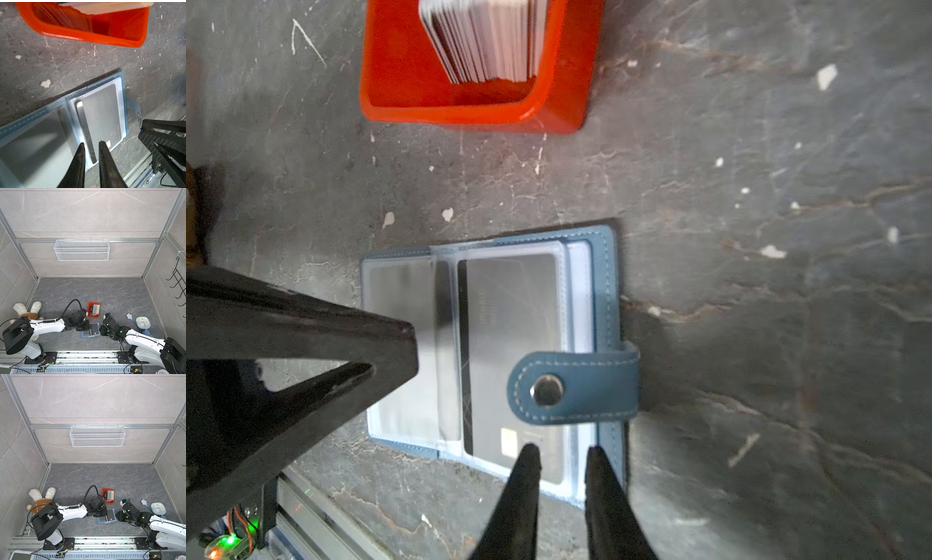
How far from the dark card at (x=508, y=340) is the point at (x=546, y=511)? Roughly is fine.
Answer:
3 inches
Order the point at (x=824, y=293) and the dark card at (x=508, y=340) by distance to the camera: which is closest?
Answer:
The point at (x=824, y=293)
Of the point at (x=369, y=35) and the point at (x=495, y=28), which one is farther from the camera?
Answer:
The point at (x=369, y=35)
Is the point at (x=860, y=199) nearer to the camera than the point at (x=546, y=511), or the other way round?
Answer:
The point at (x=860, y=199)
